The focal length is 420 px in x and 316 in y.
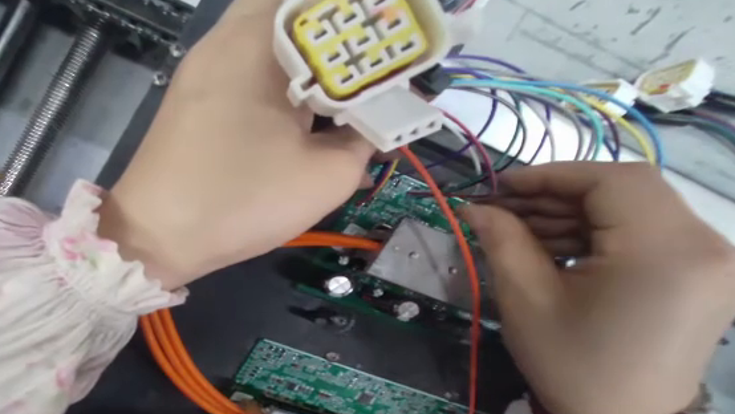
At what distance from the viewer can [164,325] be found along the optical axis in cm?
16.9

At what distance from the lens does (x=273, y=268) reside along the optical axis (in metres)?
0.21

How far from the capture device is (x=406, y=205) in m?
0.25

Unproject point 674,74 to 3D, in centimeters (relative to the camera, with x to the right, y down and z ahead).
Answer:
(15.0, -8.4, 31.4)

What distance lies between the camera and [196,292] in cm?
19.6

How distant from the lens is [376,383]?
0.23m

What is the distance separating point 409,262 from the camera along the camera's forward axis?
21.0 cm

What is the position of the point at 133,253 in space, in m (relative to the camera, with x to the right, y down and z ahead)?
(-0.059, 0.014, 0.097)

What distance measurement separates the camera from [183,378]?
167 millimetres

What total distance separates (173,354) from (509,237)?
160 mm

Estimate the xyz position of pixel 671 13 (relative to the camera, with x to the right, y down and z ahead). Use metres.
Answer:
(0.146, -0.126, 0.321)

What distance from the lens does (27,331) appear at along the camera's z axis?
0.08 m

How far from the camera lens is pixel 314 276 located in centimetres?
22.1

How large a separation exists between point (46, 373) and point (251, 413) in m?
0.14

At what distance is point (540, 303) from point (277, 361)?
126 mm
